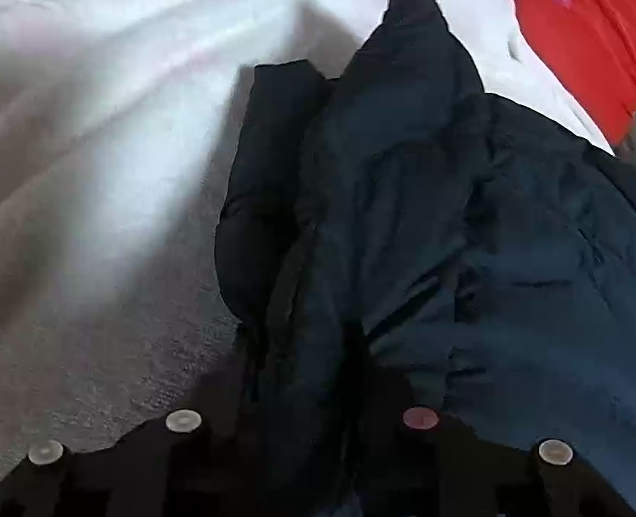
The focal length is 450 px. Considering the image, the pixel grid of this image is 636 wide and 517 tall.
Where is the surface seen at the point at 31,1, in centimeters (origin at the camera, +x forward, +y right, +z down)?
(13.4, -11.7, -10.3)

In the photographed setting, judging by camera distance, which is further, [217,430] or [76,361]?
[76,361]

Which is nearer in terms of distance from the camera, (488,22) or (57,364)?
(57,364)

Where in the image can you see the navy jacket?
(477, 230)

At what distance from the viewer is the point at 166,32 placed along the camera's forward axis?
0.534ft

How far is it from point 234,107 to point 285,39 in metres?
0.07

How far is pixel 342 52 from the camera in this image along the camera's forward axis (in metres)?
0.24

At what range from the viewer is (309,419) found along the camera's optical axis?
10.1 cm

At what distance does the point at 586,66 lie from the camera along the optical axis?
61.4cm

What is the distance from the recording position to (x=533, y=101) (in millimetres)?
441

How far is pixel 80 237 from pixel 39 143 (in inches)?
1.42

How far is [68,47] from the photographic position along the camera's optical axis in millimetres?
136

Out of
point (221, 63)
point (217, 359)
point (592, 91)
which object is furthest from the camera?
point (592, 91)

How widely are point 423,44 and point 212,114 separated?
95 mm

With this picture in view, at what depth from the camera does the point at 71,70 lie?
13.4cm

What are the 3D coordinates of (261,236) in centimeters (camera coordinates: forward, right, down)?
(13.9, -1.7, -0.7)

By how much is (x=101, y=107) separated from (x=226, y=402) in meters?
0.11

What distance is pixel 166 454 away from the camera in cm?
7.4
